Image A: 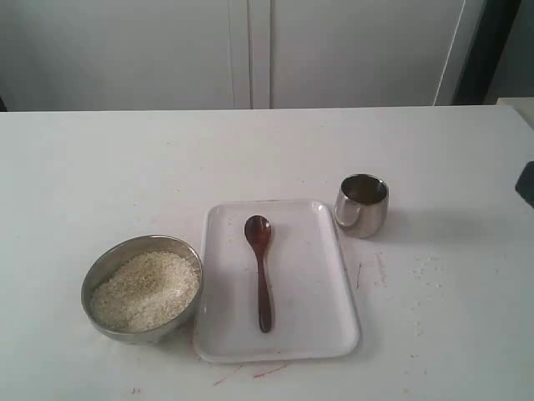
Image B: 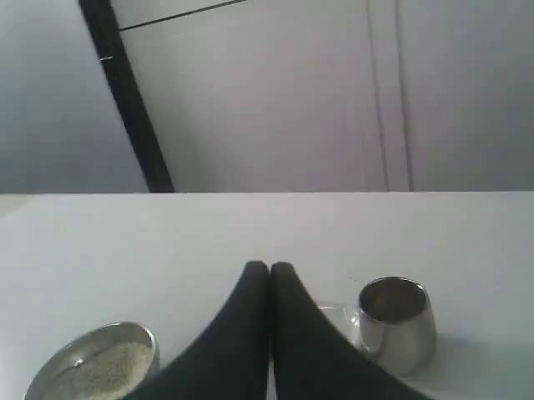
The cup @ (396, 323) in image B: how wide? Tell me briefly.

Just about 0.074 m.

